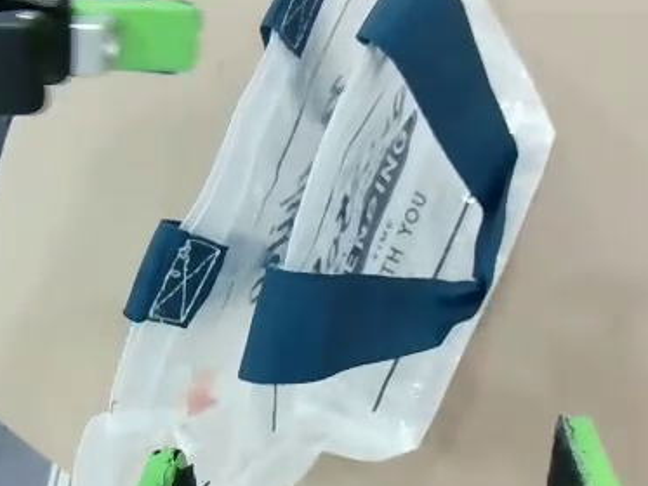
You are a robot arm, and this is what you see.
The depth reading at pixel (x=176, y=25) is 0.19m.
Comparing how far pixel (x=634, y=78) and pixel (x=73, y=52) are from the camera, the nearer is pixel (x=73, y=52).
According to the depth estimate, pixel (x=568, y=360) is 0.38m from the camera.
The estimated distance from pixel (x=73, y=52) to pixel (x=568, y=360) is 0.34m.
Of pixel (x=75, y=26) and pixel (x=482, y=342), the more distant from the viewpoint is pixel (x=482, y=342).
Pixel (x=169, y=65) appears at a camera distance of 0.20m.
